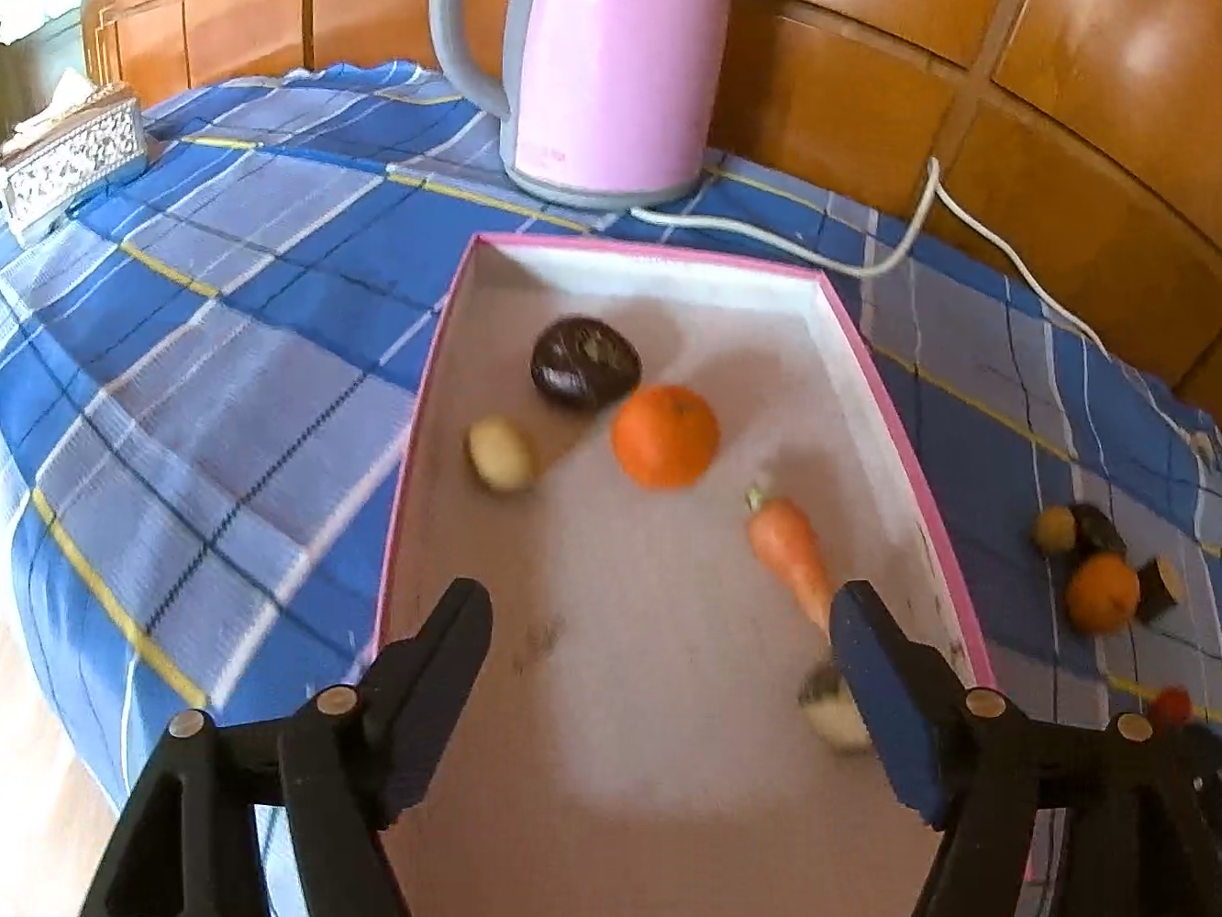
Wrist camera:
### Reading the scene right to left like a line of text, which comes first, the small yellow fruit seen at <503, 459> or the carrot?
the carrot

### If the carrot drifted to the right in the image, would it gain clearance from the small yellow fruit seen at <503, 459>?
yes

